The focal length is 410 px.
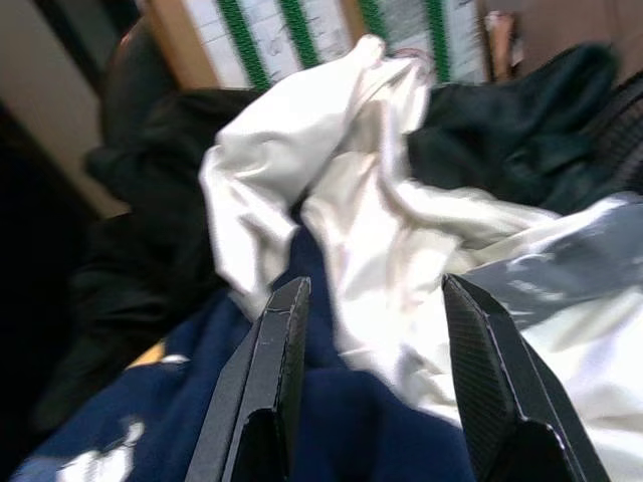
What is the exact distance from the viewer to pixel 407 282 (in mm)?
228

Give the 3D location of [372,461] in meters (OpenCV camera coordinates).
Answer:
(0.017, 0.087, 0.161)

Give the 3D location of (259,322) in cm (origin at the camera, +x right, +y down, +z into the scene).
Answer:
(-1.4, 1.7, 8.5)

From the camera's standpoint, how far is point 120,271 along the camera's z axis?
24.6cm

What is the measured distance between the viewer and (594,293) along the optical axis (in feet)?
0.596

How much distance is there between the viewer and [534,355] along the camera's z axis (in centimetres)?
7.6

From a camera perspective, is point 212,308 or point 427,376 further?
point 212,308

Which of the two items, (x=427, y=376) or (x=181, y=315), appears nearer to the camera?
(x=427, y=376)

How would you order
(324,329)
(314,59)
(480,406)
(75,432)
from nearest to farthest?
(480,406), (75,432), (324,329), (314,59)

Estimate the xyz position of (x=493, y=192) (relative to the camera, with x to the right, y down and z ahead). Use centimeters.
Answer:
(9.2, -2.6, 22.9)

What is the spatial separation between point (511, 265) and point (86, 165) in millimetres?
247

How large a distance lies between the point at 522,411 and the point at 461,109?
20.5cm

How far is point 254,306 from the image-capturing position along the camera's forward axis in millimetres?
234

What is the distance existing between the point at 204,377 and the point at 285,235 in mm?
87

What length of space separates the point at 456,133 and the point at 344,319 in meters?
0.121

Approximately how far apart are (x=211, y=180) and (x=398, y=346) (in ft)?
0.477

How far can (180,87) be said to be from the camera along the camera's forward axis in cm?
31.4

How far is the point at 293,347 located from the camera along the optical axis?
83 mm

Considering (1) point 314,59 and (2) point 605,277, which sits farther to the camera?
(1) point 314,59

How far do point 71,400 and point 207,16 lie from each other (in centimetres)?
24.6

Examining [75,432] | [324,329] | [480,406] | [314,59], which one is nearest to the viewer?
[480,406]

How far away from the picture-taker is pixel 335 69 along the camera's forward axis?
266mm

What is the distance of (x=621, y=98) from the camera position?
0.460m
